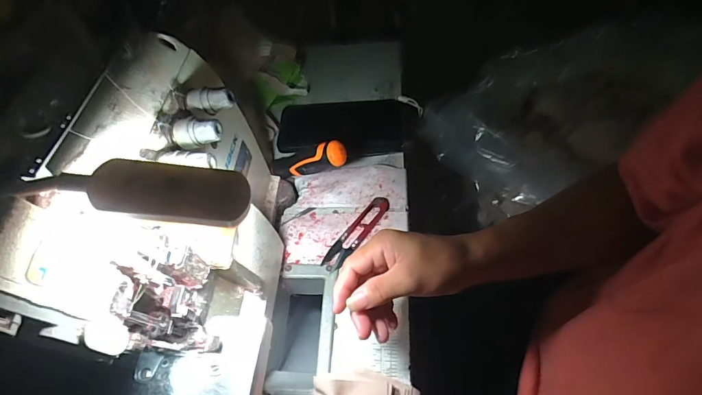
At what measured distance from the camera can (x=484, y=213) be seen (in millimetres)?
628

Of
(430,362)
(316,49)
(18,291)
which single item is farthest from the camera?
(316,49)

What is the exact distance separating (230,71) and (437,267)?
1.266 feet

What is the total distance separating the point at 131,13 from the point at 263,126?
270 millimetres

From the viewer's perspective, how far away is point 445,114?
0.582m

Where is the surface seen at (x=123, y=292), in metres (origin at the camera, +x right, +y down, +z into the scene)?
(-0.134, 0.056, 0.232)

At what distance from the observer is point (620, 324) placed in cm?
28.1

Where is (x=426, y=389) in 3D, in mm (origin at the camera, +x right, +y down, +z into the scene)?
(94, 242, 494)

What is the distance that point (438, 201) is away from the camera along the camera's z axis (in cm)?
63.9

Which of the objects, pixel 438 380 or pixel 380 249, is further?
pixel 438 380

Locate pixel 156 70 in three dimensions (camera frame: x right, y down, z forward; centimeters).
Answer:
(-14.3, -9.3, 28.8)

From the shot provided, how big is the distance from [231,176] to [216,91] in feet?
0.366

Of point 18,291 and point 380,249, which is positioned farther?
point 380,249

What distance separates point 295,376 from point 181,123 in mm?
252

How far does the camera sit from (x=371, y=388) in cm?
33.5

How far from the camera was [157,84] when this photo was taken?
0.285 m

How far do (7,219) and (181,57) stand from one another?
0.178m

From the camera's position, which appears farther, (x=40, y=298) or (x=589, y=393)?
(x=589, y=393)

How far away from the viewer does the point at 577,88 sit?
56.8cm

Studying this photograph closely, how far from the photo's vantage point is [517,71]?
64.0cm

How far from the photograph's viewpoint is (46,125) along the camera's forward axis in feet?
0.818

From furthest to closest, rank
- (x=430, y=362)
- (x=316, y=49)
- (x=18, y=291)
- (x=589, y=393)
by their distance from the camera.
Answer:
(x=316, y=49), (x=430, y=362), (x=589, y=393), (x=18, y=291)

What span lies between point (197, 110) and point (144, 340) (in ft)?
0.548
